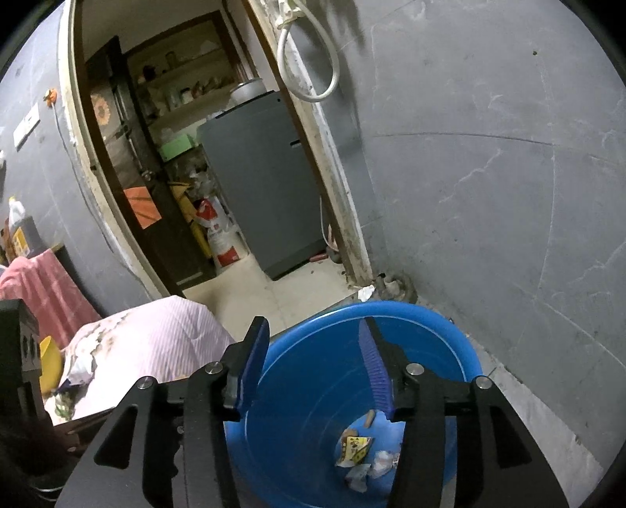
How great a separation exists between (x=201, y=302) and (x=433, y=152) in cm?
139.3

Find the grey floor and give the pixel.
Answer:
(540, 414)

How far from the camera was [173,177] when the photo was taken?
148.7cm

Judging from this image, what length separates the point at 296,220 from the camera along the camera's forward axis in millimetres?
1155

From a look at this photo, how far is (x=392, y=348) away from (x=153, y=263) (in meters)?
0.865

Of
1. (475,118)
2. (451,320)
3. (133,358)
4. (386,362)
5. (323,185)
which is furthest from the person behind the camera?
(323,185)

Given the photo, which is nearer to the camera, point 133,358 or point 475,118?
point 133,358

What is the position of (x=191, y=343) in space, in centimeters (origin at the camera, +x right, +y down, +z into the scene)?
(-15.9, 11.2, 28.3)

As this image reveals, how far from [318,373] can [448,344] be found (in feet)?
0.656

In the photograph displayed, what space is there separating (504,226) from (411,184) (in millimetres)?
290

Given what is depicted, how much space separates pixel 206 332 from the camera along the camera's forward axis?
0.328m

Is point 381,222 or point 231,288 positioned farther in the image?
point 231,288

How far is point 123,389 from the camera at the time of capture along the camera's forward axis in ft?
0.555

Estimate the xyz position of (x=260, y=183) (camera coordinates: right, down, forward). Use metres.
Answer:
(-0.223, -0.346, 1.024)

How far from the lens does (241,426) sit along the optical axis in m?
0.215

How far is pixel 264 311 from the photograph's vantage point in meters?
1.081

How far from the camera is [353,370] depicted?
1.159 ft

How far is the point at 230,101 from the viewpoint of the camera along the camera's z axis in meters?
1.565
